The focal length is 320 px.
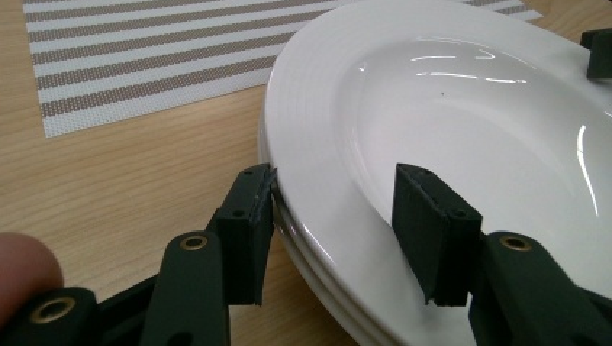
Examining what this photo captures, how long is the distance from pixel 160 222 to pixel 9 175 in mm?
71

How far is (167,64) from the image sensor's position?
19.7cm

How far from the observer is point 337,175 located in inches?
3.89

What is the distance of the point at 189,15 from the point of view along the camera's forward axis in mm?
232

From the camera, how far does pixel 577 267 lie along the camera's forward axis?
12.9cm

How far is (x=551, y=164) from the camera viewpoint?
0.169m

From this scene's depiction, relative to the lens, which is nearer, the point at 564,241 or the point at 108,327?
the point at 108,327

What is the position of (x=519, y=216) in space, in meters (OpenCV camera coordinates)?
(0.101, 0.021, 0.148)

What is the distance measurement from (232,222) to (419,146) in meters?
0.123

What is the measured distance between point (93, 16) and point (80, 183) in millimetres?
139

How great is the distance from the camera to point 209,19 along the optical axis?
233 mm

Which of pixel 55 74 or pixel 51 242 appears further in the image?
pixel 55 74

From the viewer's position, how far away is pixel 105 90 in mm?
177

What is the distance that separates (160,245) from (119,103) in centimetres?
9.0

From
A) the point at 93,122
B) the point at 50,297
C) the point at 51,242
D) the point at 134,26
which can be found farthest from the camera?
the point at 134,26

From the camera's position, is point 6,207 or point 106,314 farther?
point 6,207

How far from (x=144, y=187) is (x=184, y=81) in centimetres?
7.6

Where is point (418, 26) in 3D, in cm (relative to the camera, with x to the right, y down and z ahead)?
(6.4, -8.3, 17.8)

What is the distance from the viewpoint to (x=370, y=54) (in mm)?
160

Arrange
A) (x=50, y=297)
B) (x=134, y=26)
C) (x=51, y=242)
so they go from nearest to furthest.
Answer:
(x=50, y=297), (x=51, y=242), (x=134, y=26)

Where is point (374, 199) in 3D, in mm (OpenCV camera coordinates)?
(28, 11, 130)

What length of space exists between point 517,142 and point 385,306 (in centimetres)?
14.9

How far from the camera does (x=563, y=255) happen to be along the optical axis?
5.28 inches
